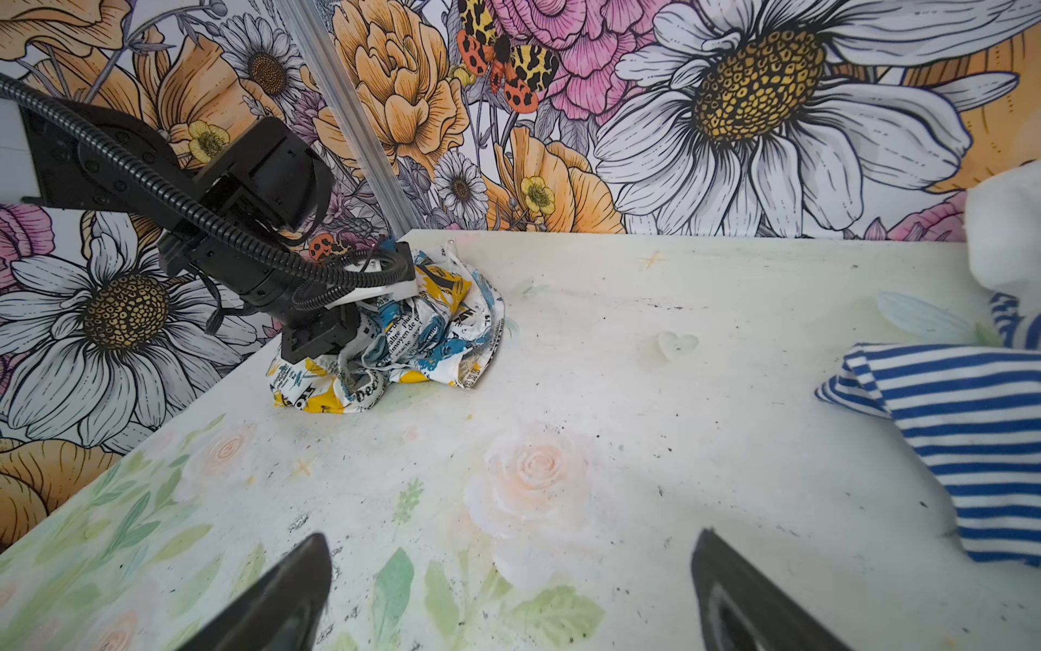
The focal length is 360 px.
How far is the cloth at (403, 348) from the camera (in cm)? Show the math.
Real size ≈ 23.7 cm
Endpoints: (318, 412), (491, 285)
Apparent size = √((491 - 318)² + (412 - 285)²) = 215 px
Depth = focal length · real size / apparent size = 360 · 23.7 / 215 = 39.7 cm
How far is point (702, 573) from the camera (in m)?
0.086
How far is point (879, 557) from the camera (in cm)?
18.4
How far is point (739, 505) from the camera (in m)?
0.220
